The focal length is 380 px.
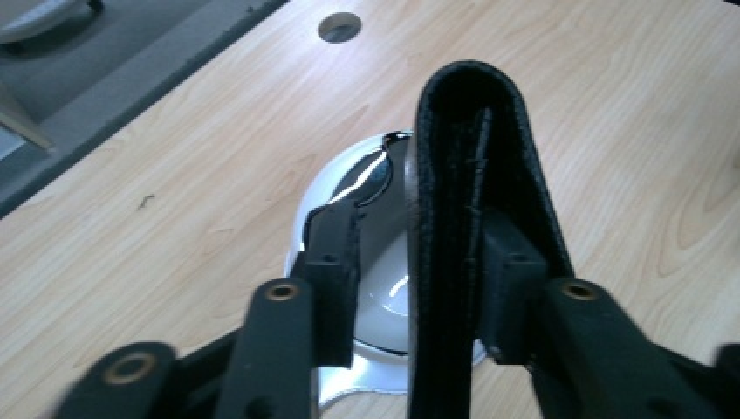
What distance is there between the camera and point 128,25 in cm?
139.2

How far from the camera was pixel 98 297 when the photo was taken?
0.314 metres

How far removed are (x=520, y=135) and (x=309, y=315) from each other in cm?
6.4

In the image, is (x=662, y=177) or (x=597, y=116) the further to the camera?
(x=597, y=116)

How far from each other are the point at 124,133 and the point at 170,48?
1.128 m

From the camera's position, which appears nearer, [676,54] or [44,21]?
[676,54]

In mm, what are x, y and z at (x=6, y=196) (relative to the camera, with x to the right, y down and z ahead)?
(-1106, -41, 1143)

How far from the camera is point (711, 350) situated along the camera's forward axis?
0.245 m

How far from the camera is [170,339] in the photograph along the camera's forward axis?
29.1 centimetres

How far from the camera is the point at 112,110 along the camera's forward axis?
1.223 metres

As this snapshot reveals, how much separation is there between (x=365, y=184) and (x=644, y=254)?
224 millimetres

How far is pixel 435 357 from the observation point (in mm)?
89

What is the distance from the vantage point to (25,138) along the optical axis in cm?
119.2

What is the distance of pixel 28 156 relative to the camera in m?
1.190

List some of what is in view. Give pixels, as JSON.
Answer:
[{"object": "wallet", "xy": [463, 175]}, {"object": "glossy dish", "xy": [323, 203]}]

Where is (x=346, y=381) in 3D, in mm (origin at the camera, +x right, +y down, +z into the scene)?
(-16, 114, 251)

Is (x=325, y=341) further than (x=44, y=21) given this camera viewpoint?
No

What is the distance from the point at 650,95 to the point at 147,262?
1.519ft
